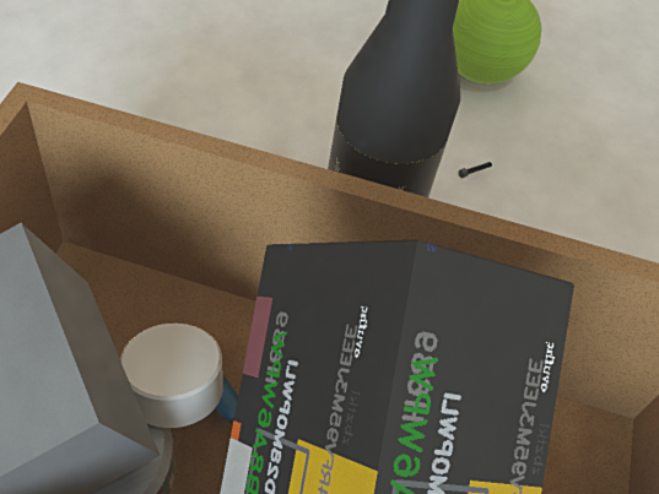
1. Would you say the cylinder at pixel (174, 374) is behind the spot at pixel (80, 266), depth-wise, from the camera's view? (yes/no)
no
2. Would you say the spot at pixel (323, 314) is behind the spot at pixel (77, 292), depth-wise, from the camera's view? (yes/no)
no
3. Would you say the spot at pixel (490, 88) is behind the bottle at pixel (408, 64), depth-wise, from the camera's view? (yes/no)
yes
4. Would you say the spot at pixel (319, 265) is behind the spot at pixel (438, 297), depth-wise, from the camera's view? (yes/no)
yes
